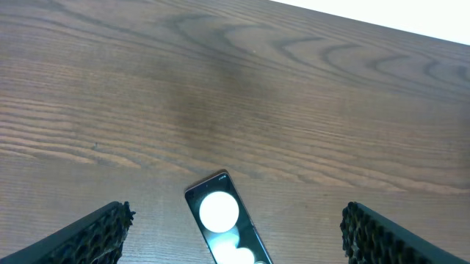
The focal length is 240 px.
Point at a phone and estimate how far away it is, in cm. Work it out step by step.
Location: (229, 232)
Endpoints: (204, 237), (248, 216)
Span in the image = √((248 - 204)² + (237 - 216)²) = 49 px
True span ≈ 6.8 cm
Distance from the camera = focal length · true span / span in the image = 240 · 6.8 / 49 = 33.3 cm
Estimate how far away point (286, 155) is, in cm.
39.0
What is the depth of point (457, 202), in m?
0.431
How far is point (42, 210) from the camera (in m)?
0.303
